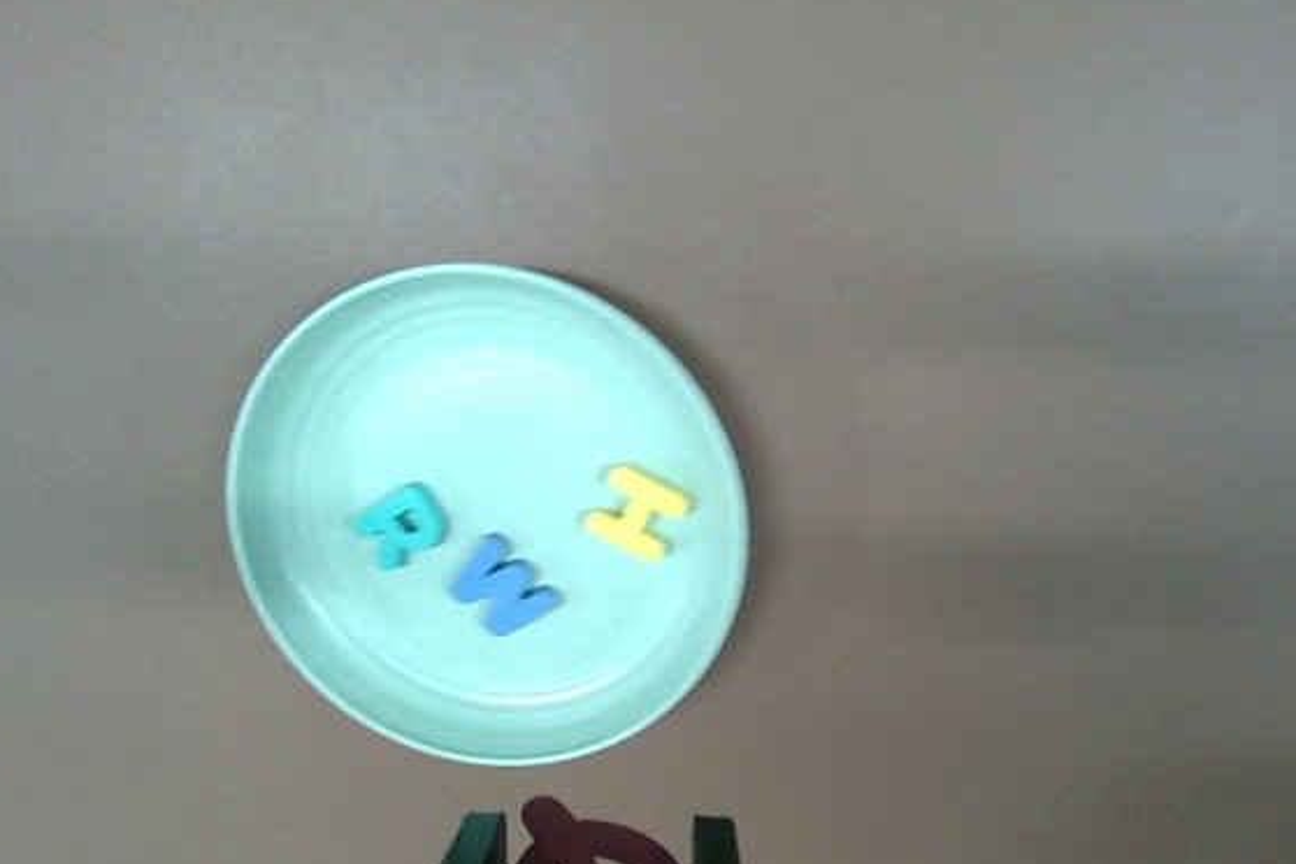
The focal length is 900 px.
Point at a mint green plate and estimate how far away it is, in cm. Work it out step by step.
Location: (488, 386)
Opposite edges: (228, 514), (746, 514)
Size in pixels = 746 − 228 = 518 px
Actual size ≈ 20.0 cm
Distance = focal length × actual size / size in pixels = 900 × 20.0 / 518 = 34.7 cm
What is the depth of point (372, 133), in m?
0.32
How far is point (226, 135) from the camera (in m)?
0.33
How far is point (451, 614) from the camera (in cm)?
37.8
